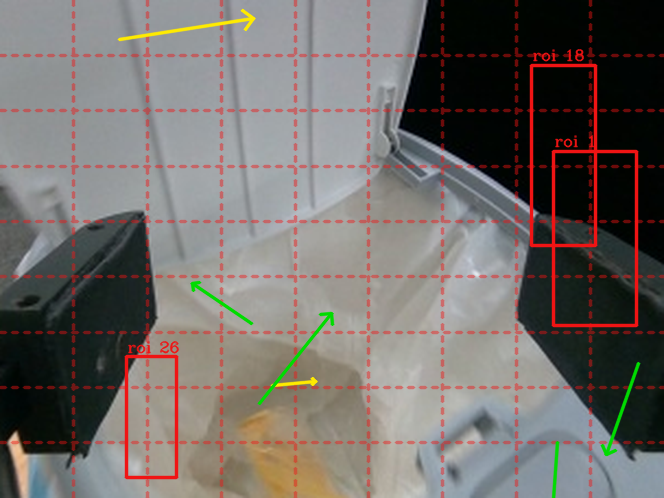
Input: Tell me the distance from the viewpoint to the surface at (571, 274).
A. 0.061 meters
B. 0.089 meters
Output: B
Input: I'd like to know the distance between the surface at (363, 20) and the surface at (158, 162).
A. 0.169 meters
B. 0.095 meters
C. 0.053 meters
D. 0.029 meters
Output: B
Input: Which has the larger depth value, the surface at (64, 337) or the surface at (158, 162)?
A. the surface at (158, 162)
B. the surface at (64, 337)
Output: A
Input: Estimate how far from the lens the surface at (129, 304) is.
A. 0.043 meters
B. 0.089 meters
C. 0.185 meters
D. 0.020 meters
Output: B
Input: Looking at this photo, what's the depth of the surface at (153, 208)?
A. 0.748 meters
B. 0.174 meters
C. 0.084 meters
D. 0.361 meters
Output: B
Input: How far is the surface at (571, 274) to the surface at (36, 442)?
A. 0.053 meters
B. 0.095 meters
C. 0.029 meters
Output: B
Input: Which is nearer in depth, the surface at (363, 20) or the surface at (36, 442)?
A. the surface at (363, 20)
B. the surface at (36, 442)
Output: B
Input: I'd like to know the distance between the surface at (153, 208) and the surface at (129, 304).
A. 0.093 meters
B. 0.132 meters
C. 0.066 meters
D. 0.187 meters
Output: A
